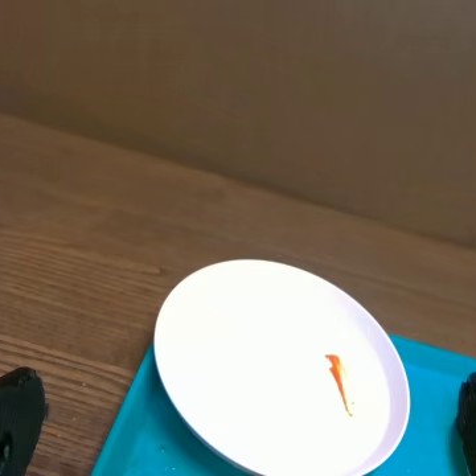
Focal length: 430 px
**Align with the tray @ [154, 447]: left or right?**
left

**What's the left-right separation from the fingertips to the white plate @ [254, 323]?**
right: 0.2 cm

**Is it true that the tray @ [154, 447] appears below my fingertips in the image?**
yes

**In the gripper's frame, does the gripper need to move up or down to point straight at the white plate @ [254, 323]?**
down

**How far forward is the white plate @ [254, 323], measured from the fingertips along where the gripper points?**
around 21.3 cm

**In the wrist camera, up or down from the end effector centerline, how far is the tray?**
down: 14.3 cm

